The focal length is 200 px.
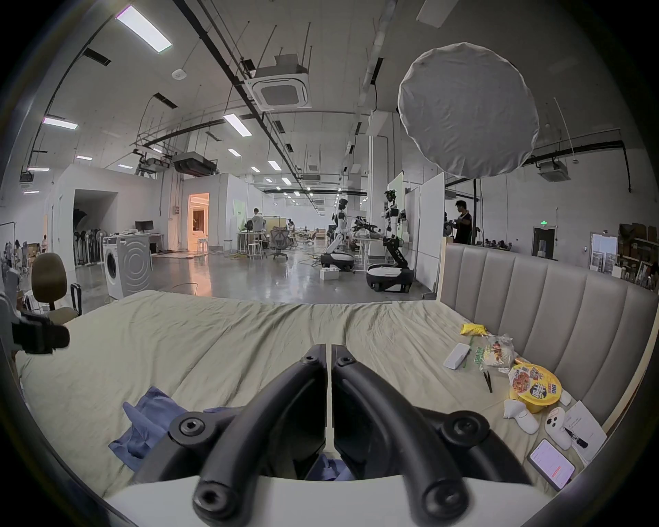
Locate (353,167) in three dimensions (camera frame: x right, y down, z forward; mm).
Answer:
(905, -3614, 6759)

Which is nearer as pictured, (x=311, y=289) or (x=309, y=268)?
(x=311, y=289)

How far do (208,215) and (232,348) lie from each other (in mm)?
7393

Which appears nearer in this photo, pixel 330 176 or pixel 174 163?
pixel 174 163

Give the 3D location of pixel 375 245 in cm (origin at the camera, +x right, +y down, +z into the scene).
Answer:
(116.4, -47.1, 483.4)

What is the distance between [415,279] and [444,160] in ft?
8.851

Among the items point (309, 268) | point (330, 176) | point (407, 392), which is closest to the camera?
point (407, 392)

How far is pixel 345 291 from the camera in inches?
113.33

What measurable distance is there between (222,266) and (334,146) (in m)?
5.847

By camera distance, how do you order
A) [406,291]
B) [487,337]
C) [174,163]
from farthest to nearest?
[174,163] > [406,291] > [487,337]

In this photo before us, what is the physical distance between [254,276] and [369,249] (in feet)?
9.153

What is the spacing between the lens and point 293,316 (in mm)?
849

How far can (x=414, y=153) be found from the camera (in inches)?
241.14

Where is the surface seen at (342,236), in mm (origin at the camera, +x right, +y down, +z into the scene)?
(274, -573, 4072)

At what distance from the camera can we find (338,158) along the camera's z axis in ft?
23.202

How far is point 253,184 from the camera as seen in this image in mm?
7111

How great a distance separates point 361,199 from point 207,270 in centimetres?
561.5

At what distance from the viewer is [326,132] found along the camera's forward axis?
19.759ft

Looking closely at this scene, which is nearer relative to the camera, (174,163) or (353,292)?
(353,292)

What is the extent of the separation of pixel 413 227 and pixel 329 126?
4.948 metres

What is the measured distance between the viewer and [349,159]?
6780 mm

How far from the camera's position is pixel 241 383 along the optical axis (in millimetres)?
408

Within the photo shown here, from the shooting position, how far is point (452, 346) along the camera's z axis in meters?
0.578
